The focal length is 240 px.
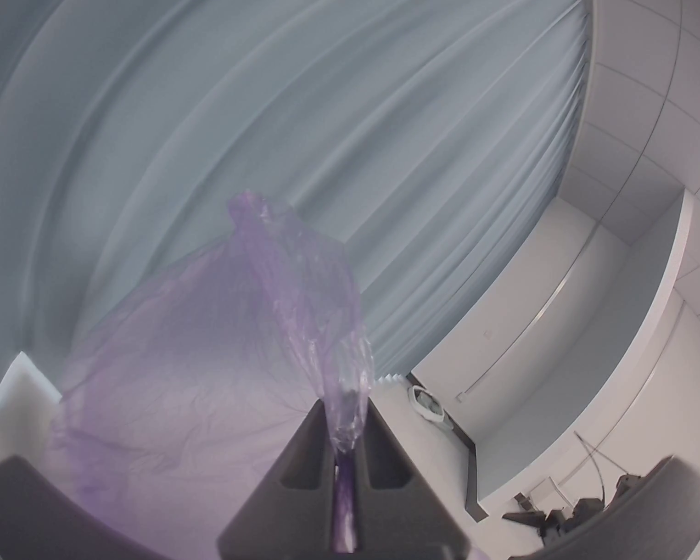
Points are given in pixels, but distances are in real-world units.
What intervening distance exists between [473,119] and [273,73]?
2.045 feet

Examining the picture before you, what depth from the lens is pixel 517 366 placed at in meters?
1.939

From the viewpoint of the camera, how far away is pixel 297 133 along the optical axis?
13.21 inches

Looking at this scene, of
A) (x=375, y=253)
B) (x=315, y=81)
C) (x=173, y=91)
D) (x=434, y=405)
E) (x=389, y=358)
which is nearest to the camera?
(x=173, y=91)

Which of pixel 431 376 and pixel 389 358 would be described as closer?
pixel 389 358

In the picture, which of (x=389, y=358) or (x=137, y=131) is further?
(x=389, y=358)

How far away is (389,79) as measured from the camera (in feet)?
1.073

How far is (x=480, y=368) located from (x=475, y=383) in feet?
0.485

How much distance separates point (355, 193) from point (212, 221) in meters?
0.286

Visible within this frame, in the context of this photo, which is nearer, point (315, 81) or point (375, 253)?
point (315, 81)

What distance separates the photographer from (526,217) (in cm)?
163.7

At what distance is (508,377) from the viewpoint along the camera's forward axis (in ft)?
6.373

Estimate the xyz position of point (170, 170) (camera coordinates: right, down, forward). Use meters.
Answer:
(-0.230, -0.140, 0.240)

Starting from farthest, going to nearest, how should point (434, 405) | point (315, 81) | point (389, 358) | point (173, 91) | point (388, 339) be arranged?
point (434, 405) > point (389, 358) > point (388, 339) > point (315, 81) > point (173, 91)

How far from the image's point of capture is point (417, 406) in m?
1.740

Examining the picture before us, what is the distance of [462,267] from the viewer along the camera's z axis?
1.228 metres

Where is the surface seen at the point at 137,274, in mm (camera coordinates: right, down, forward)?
(-367, -7, 322)

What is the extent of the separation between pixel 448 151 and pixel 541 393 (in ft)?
7.291

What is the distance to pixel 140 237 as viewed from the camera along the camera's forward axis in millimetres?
270

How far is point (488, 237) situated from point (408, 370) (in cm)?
142.5

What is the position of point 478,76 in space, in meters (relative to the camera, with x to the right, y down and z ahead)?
(0.340, -0.518, 0.445)

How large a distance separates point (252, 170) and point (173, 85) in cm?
17.3

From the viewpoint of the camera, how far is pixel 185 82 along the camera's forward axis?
18.0 cm
